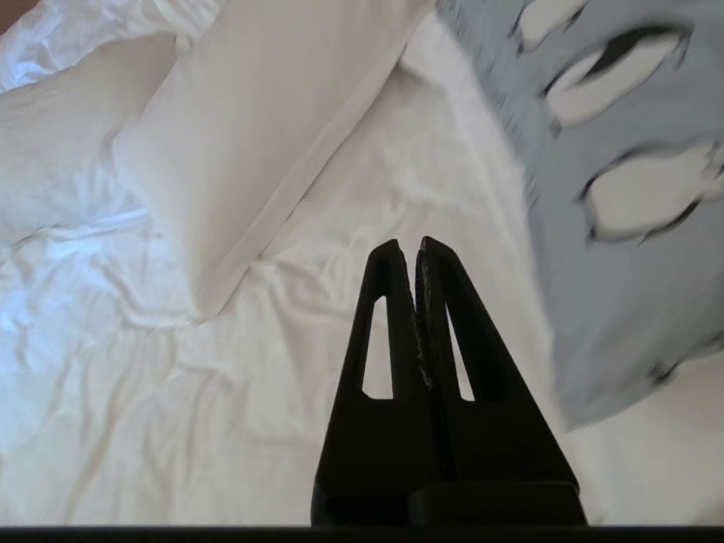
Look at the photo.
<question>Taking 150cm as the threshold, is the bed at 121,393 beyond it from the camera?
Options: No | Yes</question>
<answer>No</answer>
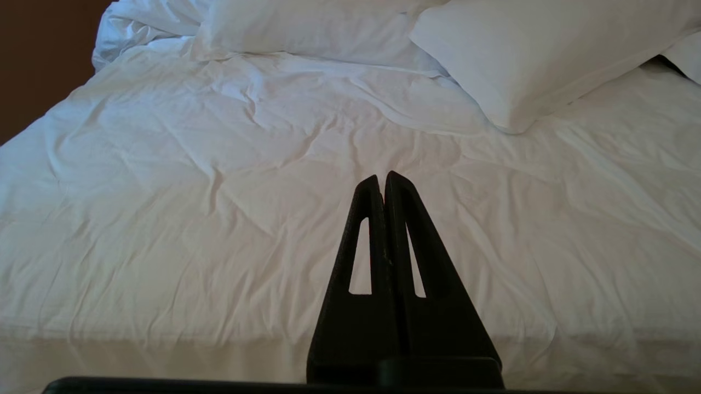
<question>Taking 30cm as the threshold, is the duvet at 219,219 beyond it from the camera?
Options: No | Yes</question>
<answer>Yes</answer>
